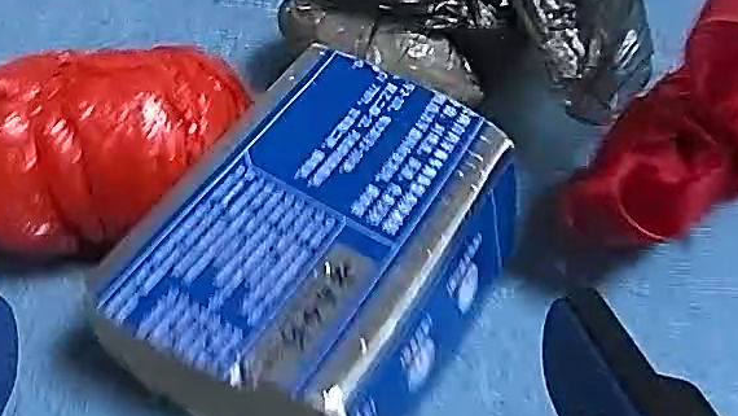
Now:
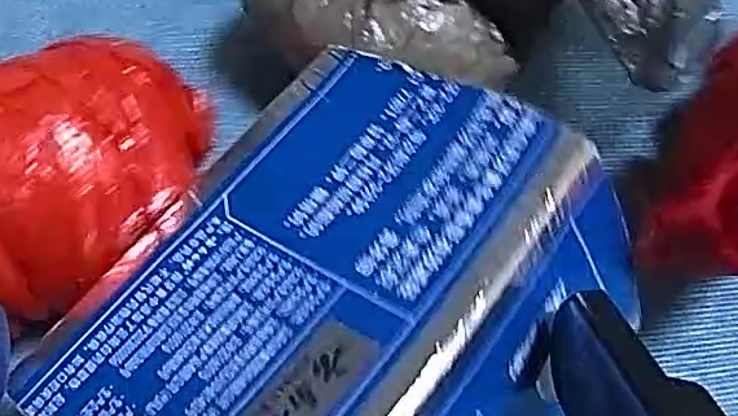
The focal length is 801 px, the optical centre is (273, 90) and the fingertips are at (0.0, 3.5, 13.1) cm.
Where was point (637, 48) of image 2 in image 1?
[574, 89]
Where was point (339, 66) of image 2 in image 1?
[323, 61]
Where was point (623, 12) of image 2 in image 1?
[566, 61]
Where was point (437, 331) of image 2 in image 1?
[412, 258]
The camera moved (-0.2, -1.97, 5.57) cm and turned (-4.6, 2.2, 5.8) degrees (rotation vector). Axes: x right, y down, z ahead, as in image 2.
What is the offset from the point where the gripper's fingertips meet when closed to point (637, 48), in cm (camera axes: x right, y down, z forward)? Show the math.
Same point in image 1: (574, 89)
Lens distortion: too large to triangulate
Estimated depth ≈ 15.3 cm
Right of the camera ≈ 7.5 cm
Down from the camera ≈ -0.9 cm
From the fingertips = (right, down, depth) - fingertips = (7.5, -0.9, 15.3) - (0.0, 3.5, 13.1) = (7.5, -4.4, 2.2) cm
If I closed now, would that point be between the fingertips? no
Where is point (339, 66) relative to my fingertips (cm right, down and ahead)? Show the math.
Same point in image 1: (323, 61)
Lens distortion: small
Without the rotation = (323, 61) rotated by (4.6, -2.2, -5.8) degrees = (286, -7)
Parallax in y = -7 - 66 = -73 px
Pixels from centre = -7 - 90 = -97 px
Depth = (focal length × move down - pixels from centre × move ahead) / parallax = (801 × (-1.97) - (-97) × 5.57) / (-73) = (-1577.97 - (-540.29)) / (-73) = -1037.68 / (-73) = 14.2 cm
Right of the camera = (x - centre x) × depth / focal length = (339 - 273) × 14.2 / 801 = 1.2 cm
Down from the camera = (y - centre y) × depth / focal length = (66 - 90) × 14.2 / 801 = -0.4 cm
From the fingertips = (right, down, depth) - fingertips = (1.2, -0.4, 14.2) - (0.0, 3.5, 13.1) = (1.2, -3.9, 1.1) cm
If I closed now, would that point be between the fingertips? no
